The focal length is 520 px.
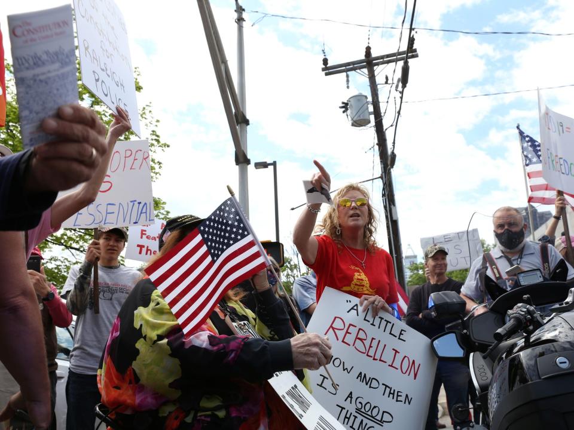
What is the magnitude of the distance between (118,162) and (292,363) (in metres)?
3.57

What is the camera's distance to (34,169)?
98 cm

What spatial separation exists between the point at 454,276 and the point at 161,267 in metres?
63.8

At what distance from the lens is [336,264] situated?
11.7 ft

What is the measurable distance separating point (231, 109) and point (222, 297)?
215 inches

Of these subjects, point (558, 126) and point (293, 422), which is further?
point (558, 126)

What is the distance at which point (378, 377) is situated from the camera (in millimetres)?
3041

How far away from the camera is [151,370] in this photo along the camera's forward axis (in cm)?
194

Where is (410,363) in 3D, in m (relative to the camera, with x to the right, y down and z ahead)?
(0.74, 0.89, 3.08)

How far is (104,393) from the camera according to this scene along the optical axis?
204 cm

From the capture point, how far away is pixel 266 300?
2572 mm

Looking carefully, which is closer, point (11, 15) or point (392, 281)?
point (11, 15)

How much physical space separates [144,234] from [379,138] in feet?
33.3

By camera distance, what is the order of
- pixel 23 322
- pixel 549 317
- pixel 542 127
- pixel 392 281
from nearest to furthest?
pixel 23 322, pixel 549 317, pixel 392 281, pixel 542 127

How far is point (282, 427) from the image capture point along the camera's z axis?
7.32 feet

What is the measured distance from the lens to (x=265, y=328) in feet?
8.37

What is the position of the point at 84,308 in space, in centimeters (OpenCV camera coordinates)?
(-170, 78, 432)

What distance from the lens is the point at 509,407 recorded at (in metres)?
1.75

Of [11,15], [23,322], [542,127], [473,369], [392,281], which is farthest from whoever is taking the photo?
[542,127]

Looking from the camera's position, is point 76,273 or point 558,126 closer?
point 76,273

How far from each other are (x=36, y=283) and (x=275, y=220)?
1754 centimetres

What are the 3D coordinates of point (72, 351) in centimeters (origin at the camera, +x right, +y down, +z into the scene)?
(-179, 114, 432)

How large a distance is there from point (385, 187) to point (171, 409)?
13.5 meters
